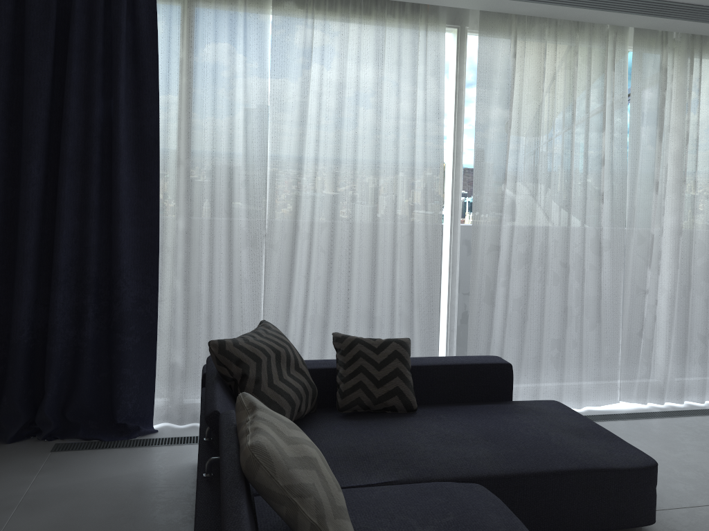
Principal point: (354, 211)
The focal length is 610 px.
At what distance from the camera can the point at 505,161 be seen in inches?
151

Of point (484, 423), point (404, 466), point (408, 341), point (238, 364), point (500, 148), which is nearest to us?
point (404, 466)

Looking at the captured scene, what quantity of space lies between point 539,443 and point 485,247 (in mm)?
1495

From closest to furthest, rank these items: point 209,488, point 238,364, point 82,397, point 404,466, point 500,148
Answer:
point 209,488 → point 404,466 → point 238,364 → point 82,397 → point 500,148

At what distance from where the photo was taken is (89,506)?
8.57 feet

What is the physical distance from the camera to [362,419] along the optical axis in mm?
2854

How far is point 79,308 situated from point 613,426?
127 inches

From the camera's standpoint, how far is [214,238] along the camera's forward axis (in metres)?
3.56

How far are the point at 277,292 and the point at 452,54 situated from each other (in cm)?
189

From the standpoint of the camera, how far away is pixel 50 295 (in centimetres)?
327

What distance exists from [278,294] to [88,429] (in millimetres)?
1269

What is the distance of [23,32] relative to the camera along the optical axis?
3280 millimetres

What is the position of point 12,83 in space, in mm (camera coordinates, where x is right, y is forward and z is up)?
(-1826, 3268, 683)

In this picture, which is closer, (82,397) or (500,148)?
(82,397)

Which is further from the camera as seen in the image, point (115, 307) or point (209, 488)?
point (115, 307)

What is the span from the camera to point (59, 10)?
3.32 metres

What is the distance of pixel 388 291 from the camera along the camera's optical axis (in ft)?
12.5

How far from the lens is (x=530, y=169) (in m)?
3.94

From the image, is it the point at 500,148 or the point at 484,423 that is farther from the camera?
the point at 500,148

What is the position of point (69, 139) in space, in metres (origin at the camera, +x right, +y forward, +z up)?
(-1.52, 3.27, 0.38)

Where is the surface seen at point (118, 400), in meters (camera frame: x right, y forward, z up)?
(-1.31, 3.38, -1.05)

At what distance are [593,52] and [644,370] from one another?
7.20 ft

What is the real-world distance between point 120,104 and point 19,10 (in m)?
0.72
